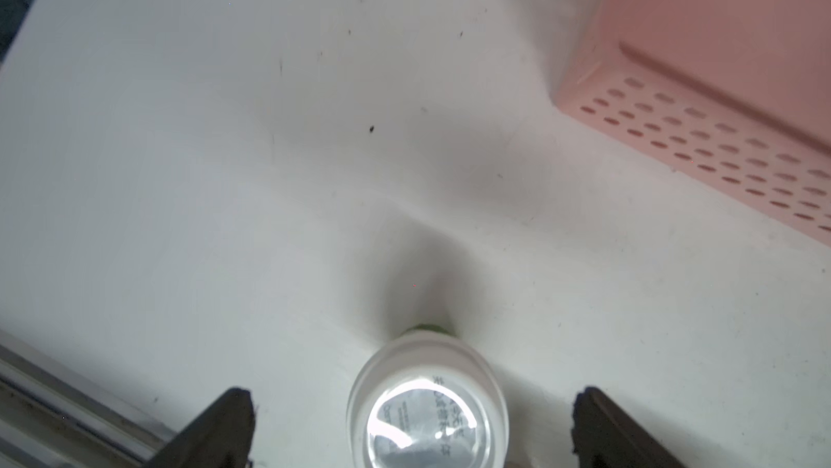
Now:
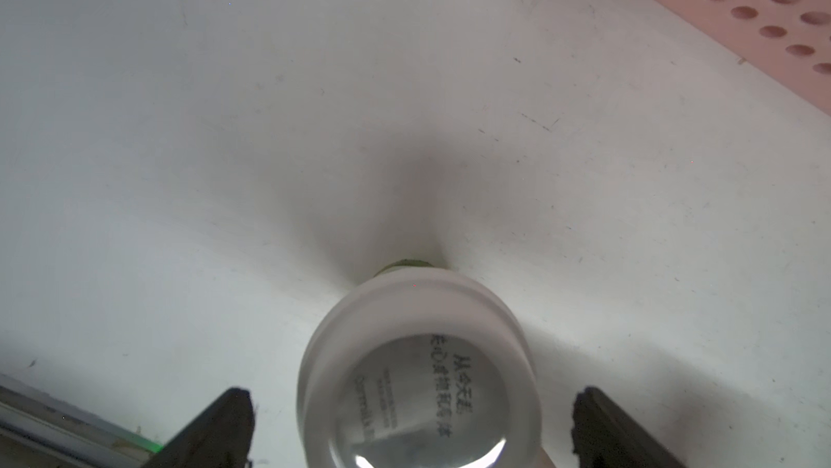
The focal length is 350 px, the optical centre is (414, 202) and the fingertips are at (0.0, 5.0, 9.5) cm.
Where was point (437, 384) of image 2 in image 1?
[439, 415]
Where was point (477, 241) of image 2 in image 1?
[477, 310]
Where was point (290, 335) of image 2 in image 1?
[337, 383]
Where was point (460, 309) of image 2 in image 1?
[455, 363]
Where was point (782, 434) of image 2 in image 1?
out of view
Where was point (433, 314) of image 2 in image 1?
[437, 365]
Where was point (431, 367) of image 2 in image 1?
[434, 402]
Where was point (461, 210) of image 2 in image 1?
[463, 286]
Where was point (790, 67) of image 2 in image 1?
[708, 176]
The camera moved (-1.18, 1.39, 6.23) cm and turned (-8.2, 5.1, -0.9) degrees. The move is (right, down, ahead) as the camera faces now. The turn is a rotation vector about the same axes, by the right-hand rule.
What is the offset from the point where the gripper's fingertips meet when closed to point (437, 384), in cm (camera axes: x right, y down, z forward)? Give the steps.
Same point in image 1: (439, 415)
Lens distortion: small, but non-square pixels can throw off triangulation
Depth by eye ≈ 8.9 cm
Right of the camera ≈ 0.6 cm
Down from the camera ≈ 4.3 cm
From the fingertips = (right, down, depth) − fingertips = (0.6, 4.3, 8.9) − (0.0, 5.0, 9.5) = (0.6, -0.7, -0.6) cm
Is that point where the fingertips would close? yes
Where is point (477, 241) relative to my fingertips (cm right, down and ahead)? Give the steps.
Same point in image 1: (477, 310)
Lens distortion: small
With the camera's turn undone = (477, 310) rotated by (8.2, -5.1, 0.9) degrees = (442, 257)
Parallax in x = 442 − 477 = -35 px
Pixels from centre = 442 − 414 = 28 px
Depth = (focal length × move right − pixels from centre × move ahead) / parallax = (350 × (-1.18) − 28 × 6.23) / (-35) = (-413 − 174.44) / (-35) = -587.44 / (-35) = 16.8 cm
Right of the camera ≈ 3.1 cm
Down from the camera ≈ 1.7 cm
From the fingertips = (right, down, depth) − fingertips = (3.1, 1.7, 16.8) − (0.0, 5.0, 9.5) = (3.1, -3.3, 7.3) cm
Is that point where the fingertips would close? no
